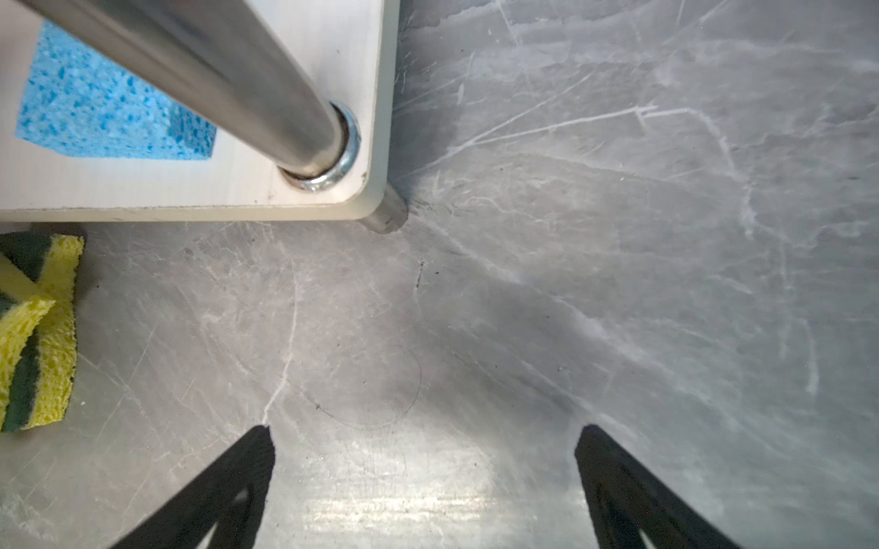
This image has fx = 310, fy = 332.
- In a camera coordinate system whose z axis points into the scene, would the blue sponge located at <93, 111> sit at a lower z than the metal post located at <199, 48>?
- No.
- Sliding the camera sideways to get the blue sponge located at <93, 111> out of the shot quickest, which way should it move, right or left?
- Right.
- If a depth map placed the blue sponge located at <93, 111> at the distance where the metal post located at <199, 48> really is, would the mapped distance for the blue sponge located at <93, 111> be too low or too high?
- Too low.
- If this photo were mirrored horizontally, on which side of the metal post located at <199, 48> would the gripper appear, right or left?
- Left.
